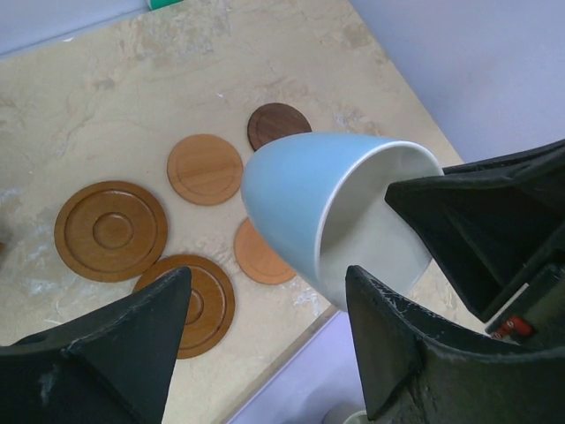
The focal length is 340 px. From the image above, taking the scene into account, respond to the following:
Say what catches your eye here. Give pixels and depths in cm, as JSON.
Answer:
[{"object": "cup", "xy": [327, 212], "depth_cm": 13.4}]

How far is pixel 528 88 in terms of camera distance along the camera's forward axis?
448mm

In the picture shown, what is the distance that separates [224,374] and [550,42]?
540 millimetres

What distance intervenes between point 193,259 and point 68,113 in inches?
8.61

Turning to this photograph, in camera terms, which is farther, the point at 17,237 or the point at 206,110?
the point at 206,110

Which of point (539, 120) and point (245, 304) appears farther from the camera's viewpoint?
point (539, 120)

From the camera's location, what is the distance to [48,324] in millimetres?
334

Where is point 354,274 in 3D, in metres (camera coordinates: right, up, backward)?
(0.025, -0.022, -0.130)

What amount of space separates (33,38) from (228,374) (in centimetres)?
44.4

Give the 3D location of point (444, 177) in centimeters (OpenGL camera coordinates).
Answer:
(7.1, 1.7, -15.4)

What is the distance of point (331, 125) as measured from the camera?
490 mm

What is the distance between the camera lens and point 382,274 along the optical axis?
0.18 meters

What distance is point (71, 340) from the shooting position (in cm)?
7.0

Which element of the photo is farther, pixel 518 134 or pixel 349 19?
pixel 349 19

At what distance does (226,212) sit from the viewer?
415 millimetres

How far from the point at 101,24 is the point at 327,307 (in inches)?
17.76

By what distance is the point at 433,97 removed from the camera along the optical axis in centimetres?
55.4

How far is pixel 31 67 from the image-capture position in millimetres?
385
